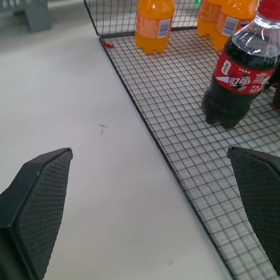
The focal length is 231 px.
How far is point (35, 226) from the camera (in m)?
0.065
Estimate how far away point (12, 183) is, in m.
0.068
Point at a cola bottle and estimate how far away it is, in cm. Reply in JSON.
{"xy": [239, 75], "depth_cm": 25.9}
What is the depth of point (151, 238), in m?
0.218
